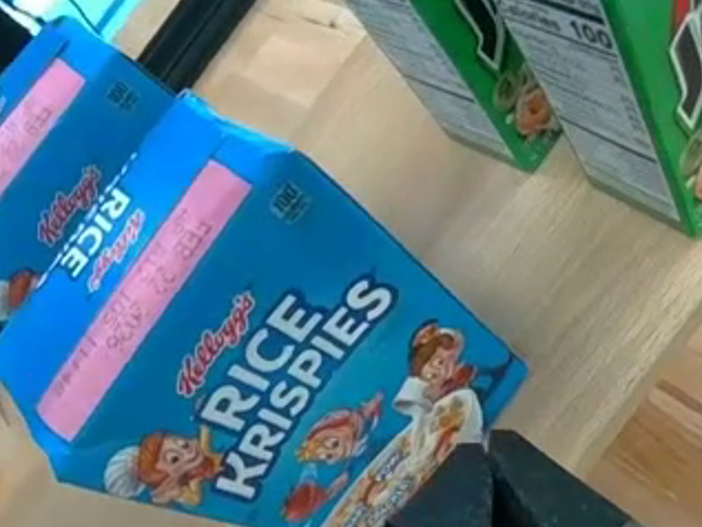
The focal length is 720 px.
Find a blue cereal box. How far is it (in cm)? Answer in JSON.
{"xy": [253, 373], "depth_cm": 14.4}
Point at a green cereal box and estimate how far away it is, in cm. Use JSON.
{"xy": [680, 34], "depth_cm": 15.0}
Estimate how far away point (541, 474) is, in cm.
8.7
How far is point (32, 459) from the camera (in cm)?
56.5
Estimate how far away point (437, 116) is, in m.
0.258
